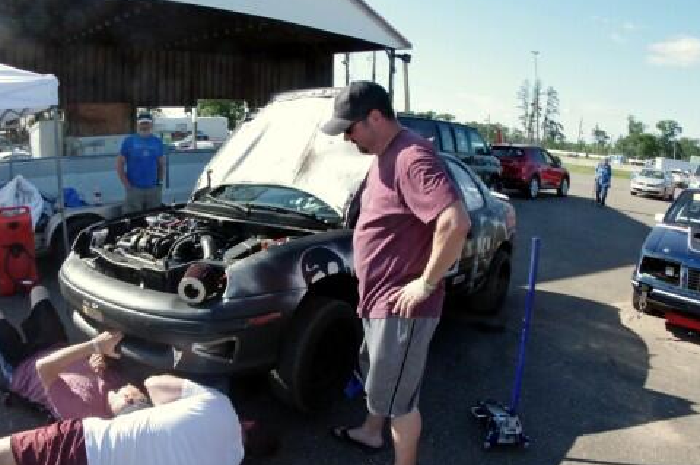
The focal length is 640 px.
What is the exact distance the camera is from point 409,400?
302 cm

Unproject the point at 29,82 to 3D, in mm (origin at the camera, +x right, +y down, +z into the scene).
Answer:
(-3037, -1423, 5817)

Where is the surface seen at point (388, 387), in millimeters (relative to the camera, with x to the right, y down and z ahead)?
(173, 728, 2992)

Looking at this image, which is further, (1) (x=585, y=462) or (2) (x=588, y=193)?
(2) (x=588, y=193)

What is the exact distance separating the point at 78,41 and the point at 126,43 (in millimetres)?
1446

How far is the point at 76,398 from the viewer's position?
3.26 m

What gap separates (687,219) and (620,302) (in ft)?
3.72

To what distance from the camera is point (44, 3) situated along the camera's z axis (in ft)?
45.8

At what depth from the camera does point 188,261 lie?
147 inches

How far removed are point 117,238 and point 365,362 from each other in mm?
2123

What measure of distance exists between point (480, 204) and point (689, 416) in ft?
7.41

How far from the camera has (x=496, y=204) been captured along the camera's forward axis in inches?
245

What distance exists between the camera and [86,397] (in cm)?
326

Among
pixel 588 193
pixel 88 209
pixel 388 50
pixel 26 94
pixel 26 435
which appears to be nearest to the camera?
pixel 26 435

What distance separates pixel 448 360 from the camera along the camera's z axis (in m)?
5.16

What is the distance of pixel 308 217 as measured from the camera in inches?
168

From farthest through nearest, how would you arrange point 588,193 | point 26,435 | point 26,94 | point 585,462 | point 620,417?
1. point 588,193
2. point 26,94
3. point 620,417
4. point 585,462
5. point 26,435

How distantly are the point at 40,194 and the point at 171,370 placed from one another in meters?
4.82

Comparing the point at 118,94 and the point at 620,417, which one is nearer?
the point at 620,417

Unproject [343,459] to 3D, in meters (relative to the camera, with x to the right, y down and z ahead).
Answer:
(-0.04, 1.28, 3.54)

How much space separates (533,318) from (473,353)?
142 cm

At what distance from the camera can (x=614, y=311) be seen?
7.19 m

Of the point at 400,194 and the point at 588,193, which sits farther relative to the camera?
the point at 588,193
